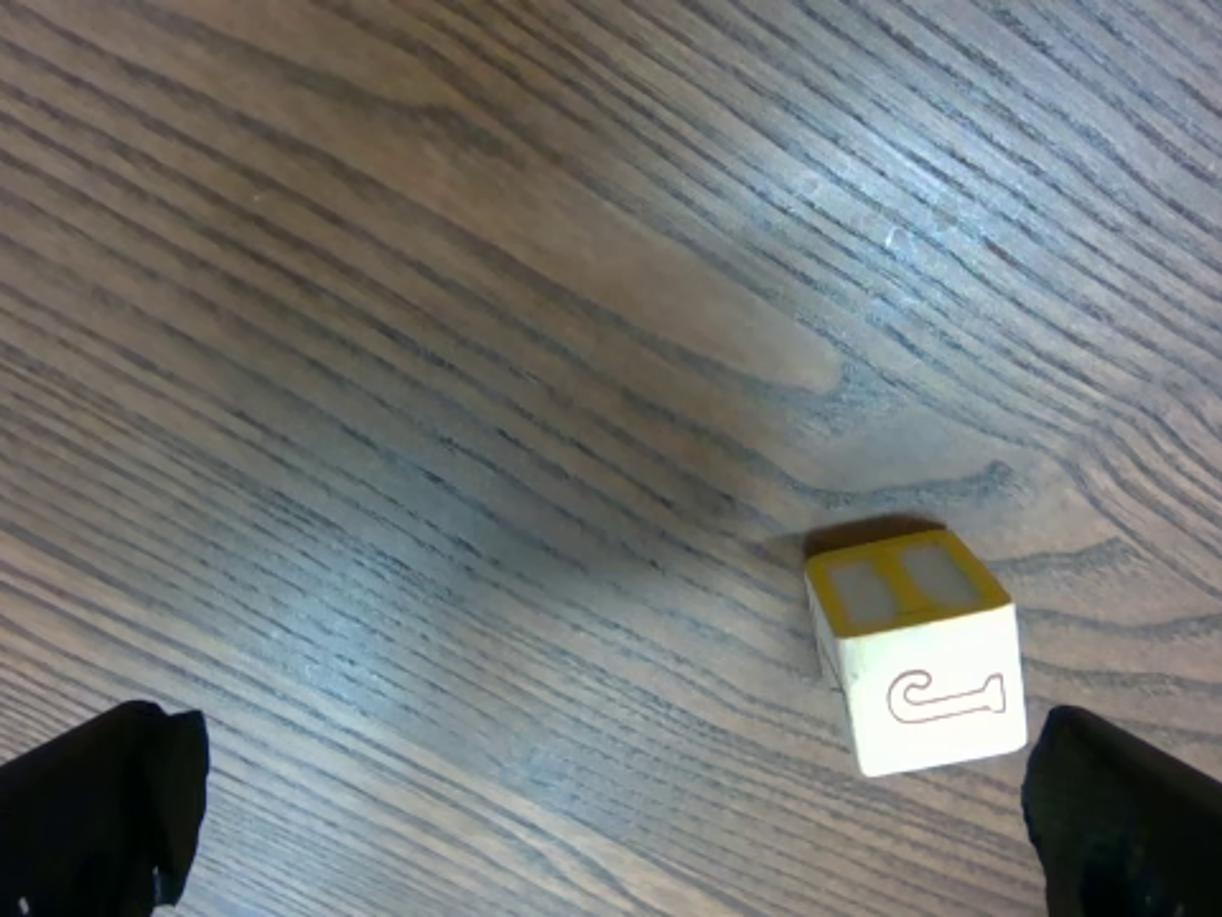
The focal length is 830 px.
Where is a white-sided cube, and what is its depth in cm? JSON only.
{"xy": [912, 602], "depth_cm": 14.4}
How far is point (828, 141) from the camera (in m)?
0.140
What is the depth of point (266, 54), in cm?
13.9
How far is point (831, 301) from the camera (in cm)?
14.9
